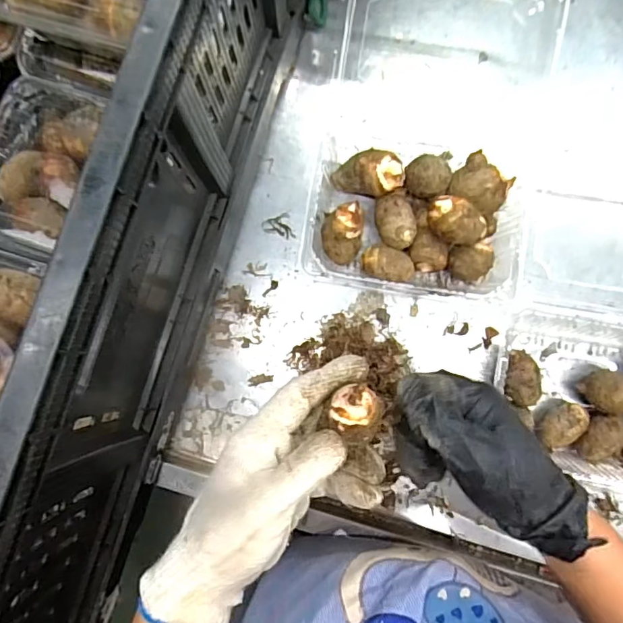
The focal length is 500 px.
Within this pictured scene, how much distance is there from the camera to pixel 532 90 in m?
0.45

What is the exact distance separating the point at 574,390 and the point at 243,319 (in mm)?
296

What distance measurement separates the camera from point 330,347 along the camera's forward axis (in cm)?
43.1

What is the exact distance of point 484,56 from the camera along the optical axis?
453 millimetres

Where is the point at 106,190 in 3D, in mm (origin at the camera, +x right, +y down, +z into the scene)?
(-83, -49, 202)

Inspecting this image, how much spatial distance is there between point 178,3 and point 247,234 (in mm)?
240

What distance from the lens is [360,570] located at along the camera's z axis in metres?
0.34

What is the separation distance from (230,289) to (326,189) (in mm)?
125

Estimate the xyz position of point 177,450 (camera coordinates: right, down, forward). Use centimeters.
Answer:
(-11.7, 12.1, 43.3)

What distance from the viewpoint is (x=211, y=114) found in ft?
1.09

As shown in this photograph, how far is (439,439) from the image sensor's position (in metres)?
0.26

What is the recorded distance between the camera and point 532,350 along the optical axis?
43.6 cm

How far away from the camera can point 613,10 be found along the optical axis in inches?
17.96

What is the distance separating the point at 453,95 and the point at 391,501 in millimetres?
369

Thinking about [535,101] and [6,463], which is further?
[535,101]

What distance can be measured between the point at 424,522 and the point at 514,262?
23.2 centimetres

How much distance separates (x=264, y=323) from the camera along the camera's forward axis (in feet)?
1.44

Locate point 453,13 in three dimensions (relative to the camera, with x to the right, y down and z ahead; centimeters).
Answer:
(13.0, -27.4, 45.7)

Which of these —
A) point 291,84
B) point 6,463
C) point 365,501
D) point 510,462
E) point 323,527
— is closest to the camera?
point 6,463

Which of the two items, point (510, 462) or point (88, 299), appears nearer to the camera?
point (88, 299)

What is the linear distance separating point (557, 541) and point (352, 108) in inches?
14.52

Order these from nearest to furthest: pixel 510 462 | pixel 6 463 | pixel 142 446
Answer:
pixel 6 463 < pixel 510 462 < pixel 142 446

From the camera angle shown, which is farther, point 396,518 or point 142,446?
point 396,518
